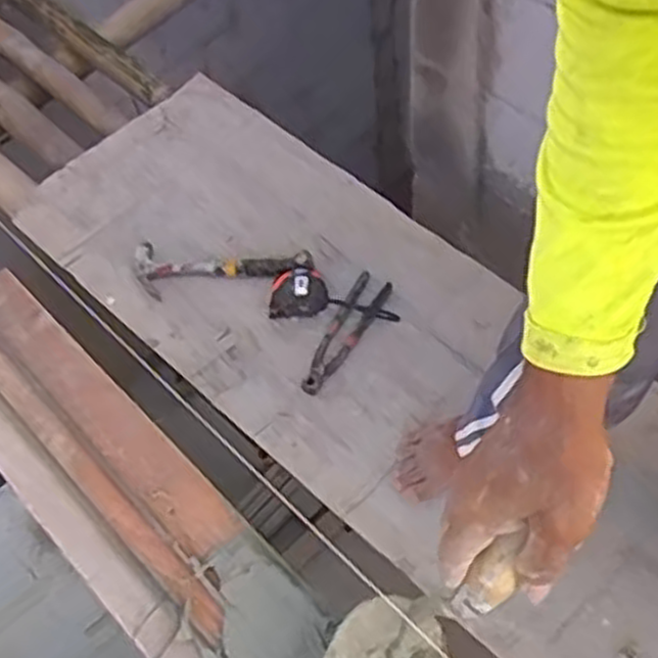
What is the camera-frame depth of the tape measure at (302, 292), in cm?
122.6
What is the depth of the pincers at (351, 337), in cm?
119.8
